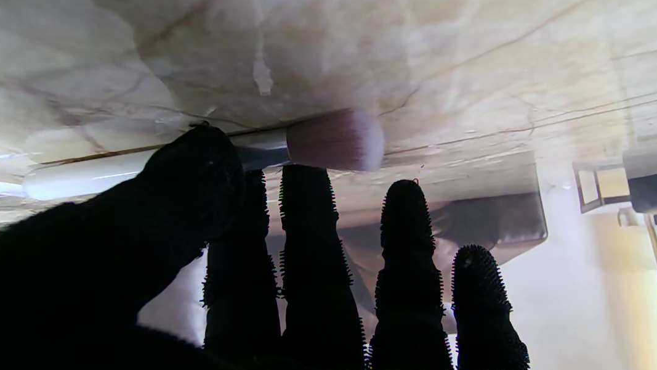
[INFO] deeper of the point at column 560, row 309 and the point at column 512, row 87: point at column 560, row 309
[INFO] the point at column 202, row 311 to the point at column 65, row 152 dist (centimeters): 50.8
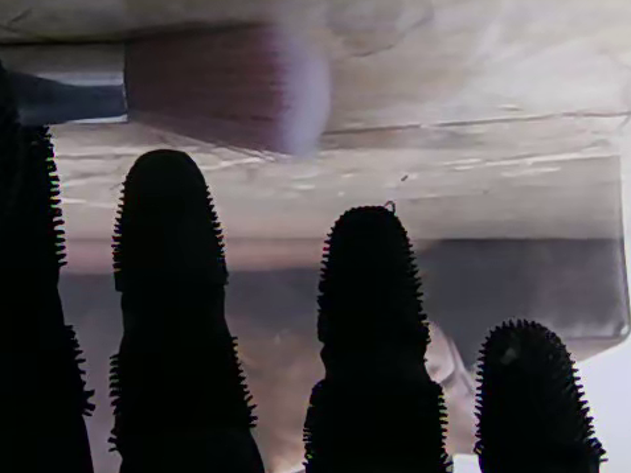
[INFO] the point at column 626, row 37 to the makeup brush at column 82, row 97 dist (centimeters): 7.7
